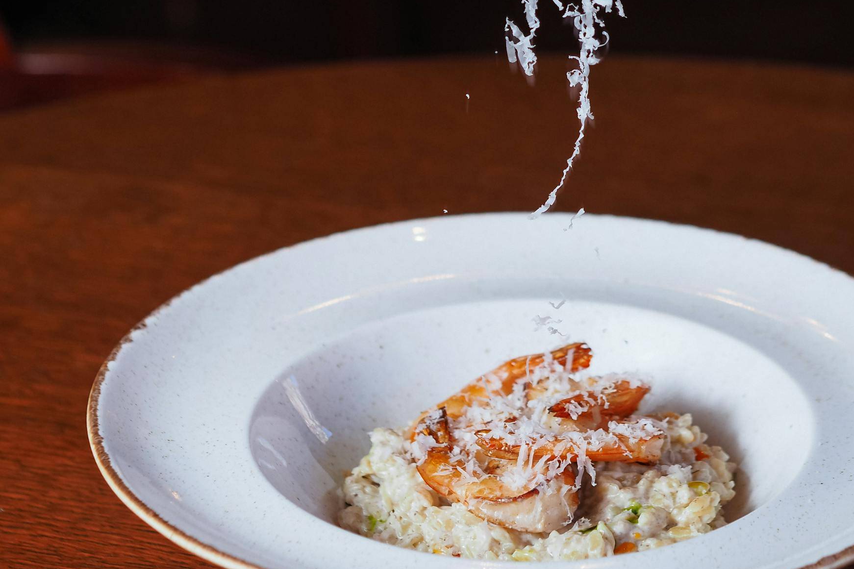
The creamy rice at (591, 528) — real length? Answer: Approx. 120 millimetres.
Need depth of the creamy rice at (591, 528) from the camera. Answer: Approx. 589 millimetres.
